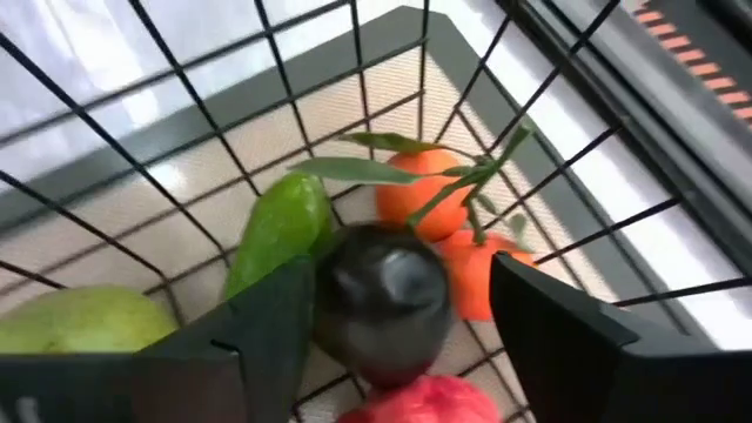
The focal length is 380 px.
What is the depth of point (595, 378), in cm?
6.3
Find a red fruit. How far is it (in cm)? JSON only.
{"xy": [404, 398], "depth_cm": 11.8}
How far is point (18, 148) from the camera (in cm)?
19.7
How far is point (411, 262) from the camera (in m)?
0.121
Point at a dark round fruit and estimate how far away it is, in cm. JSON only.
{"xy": [382, 299], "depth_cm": 11.5}
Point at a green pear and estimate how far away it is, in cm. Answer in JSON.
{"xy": [81, 323], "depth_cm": 11.1}
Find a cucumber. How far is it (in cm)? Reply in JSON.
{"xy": [282, 229], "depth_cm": 15.2}
